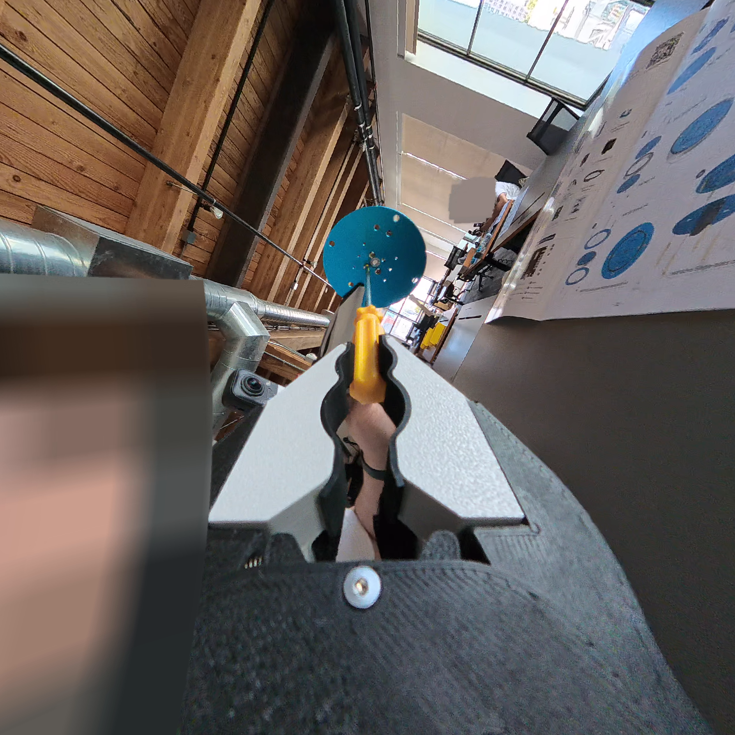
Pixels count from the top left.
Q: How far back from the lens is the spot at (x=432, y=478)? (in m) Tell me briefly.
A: The spot at (x=432, y=478) sits 0.072 m from the camera.
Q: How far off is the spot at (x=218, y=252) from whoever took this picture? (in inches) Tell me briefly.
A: The estimated depth of the spot at (x=218, y=252) from the camera is 134.0 in.
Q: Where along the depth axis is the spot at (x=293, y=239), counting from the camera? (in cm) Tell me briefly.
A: From the lens, the spot at (x=293, y=239) is about 441.8 cm away.
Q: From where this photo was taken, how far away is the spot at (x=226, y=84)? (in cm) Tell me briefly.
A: The z-distance from the camera to the spot at (x=226, y=84) is 226.0 cm.
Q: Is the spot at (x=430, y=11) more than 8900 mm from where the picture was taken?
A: no
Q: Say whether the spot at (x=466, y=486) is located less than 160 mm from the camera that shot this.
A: yes
